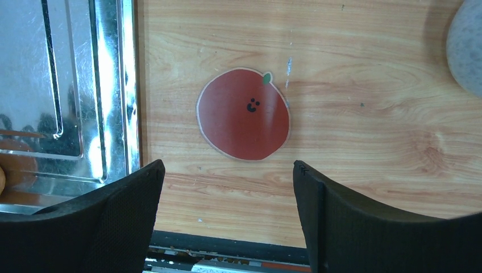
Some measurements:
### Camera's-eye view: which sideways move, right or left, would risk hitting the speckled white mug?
right

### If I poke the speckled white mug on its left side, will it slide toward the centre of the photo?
no

